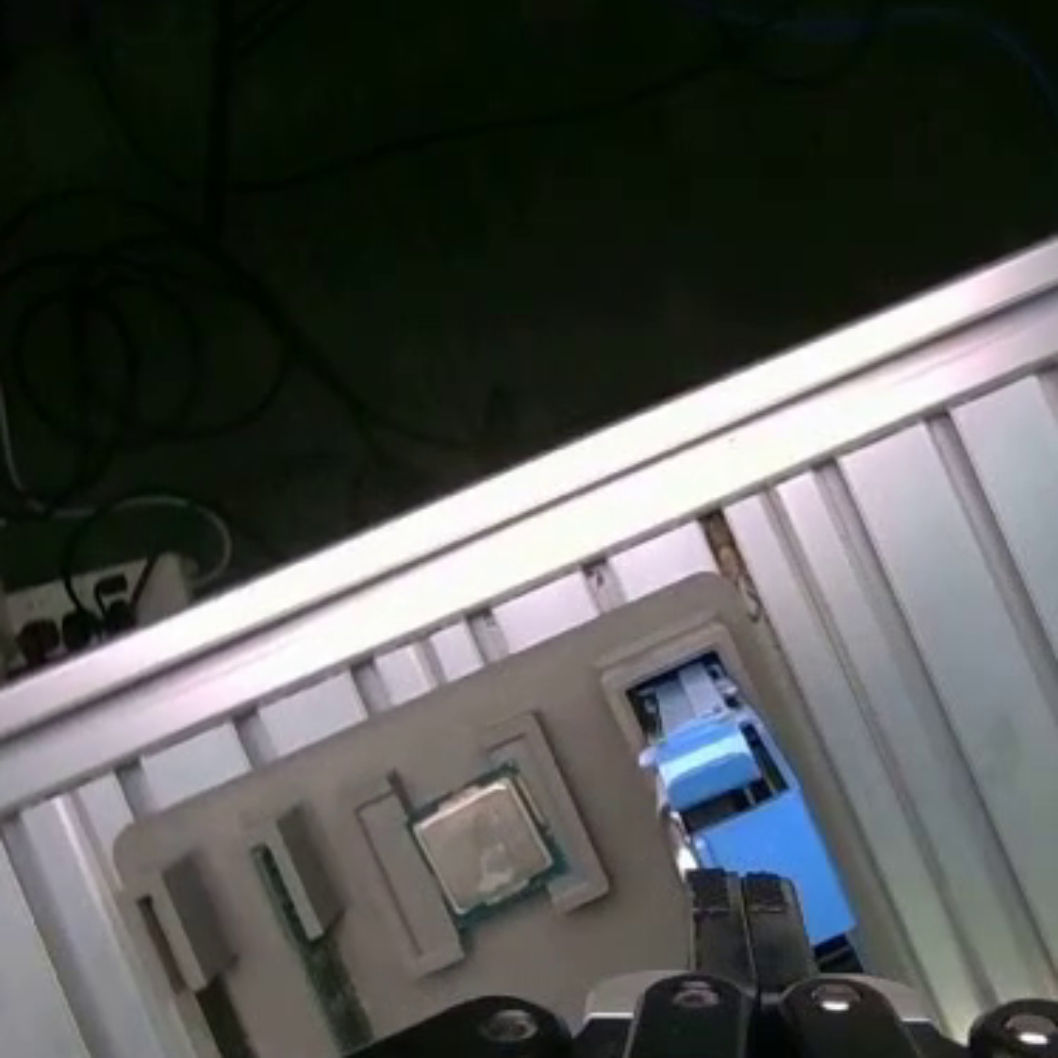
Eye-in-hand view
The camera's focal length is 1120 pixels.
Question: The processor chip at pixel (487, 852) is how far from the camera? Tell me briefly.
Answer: Approximately 13.0 in.

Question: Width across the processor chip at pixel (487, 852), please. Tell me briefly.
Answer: Somewhere near 1.4 in.

